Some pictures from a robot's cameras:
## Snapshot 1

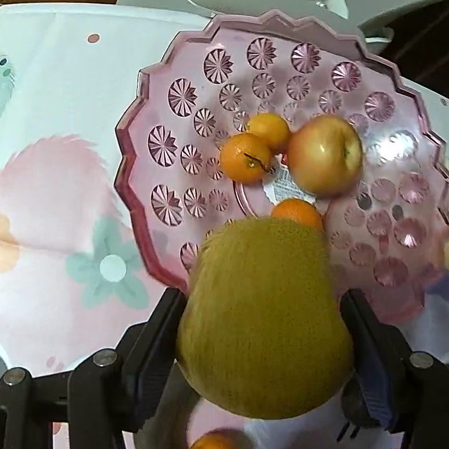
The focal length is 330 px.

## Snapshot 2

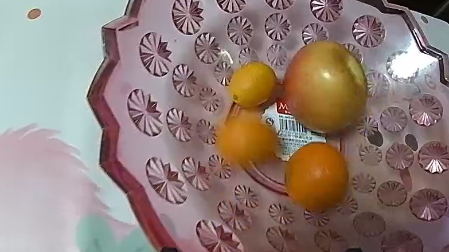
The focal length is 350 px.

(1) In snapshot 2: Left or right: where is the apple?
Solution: right
